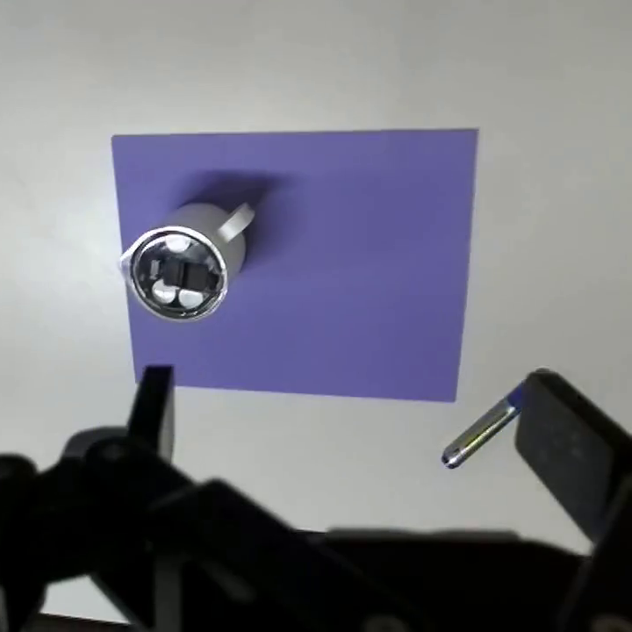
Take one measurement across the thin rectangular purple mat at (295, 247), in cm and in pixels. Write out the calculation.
True span ≈ 25.7 cm
Opposite edges: (294, 132), (298, 392)
Span in pixels = √((298 − 294)² + (392 − 132)²) = 260 px
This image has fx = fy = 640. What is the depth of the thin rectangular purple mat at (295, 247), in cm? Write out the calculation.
Distance = focal length × true span / span in pixels = 640 × 25.7 / 260 = 63.3 cm
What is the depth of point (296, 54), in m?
0.548
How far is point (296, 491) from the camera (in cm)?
70.8
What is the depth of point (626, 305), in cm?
57.5
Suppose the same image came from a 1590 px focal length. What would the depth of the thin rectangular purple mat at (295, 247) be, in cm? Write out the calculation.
Distance = focal length × true span / span in pixels = 1590 × 25.7 / 260 = 157.2 cm
